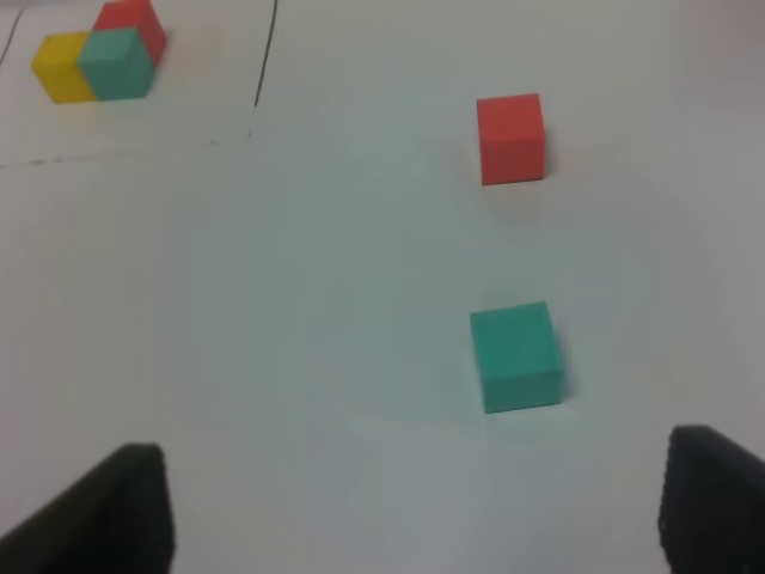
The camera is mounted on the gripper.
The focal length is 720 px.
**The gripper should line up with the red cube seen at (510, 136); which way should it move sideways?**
Right

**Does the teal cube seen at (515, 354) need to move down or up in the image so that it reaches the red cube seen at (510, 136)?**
Up

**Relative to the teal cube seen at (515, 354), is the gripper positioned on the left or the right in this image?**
Left

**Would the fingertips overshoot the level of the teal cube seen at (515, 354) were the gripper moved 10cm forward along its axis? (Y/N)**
N

